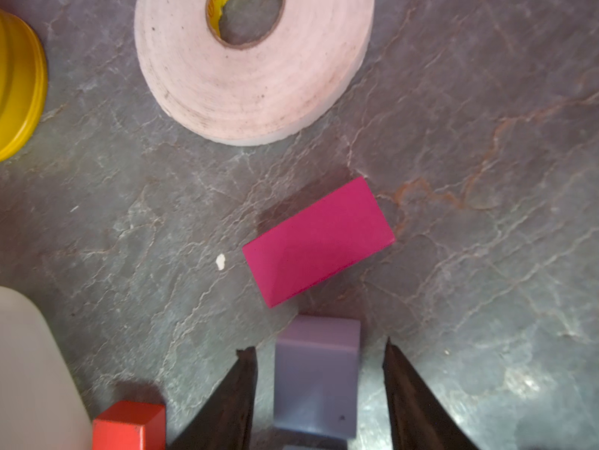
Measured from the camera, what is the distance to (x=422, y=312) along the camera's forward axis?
0.351 ft

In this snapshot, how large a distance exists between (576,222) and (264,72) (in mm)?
145

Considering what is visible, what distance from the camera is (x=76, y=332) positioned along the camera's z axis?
0.15 metres

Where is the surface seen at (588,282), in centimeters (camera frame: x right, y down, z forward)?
(11.4, 2.1, 9.1)

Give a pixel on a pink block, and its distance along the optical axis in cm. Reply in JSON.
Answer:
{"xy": [317, 241], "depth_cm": 10.5}

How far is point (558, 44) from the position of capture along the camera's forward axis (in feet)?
0.31

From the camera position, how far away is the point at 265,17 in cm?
12.9

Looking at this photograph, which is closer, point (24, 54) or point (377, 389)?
point (377, 389)

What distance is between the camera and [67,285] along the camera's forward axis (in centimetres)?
15.7

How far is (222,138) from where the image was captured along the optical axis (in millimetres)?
124

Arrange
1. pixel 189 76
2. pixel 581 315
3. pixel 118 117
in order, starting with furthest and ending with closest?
pixel 118 117
pixel 189 76
pixel 581 315

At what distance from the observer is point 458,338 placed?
0.10m

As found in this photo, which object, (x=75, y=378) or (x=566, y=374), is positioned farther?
(x=75, y=378)

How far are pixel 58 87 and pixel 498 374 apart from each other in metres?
0.27

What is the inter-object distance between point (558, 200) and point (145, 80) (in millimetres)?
209

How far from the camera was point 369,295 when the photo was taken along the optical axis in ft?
0.37

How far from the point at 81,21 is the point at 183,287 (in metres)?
0.16

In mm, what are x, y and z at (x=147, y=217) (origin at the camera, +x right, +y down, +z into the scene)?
(-82, -4, 145)
